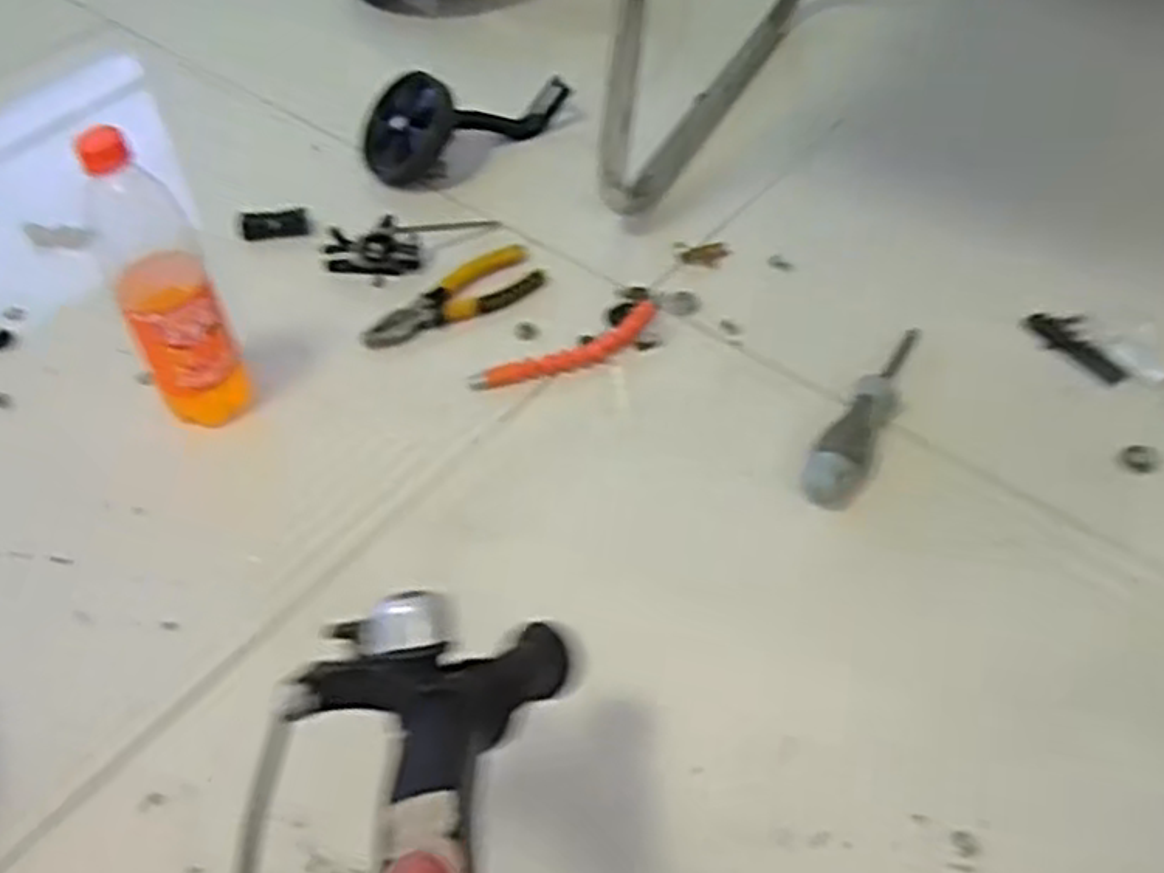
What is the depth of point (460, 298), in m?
0.86
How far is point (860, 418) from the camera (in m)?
0.74
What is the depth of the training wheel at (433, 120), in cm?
100.0
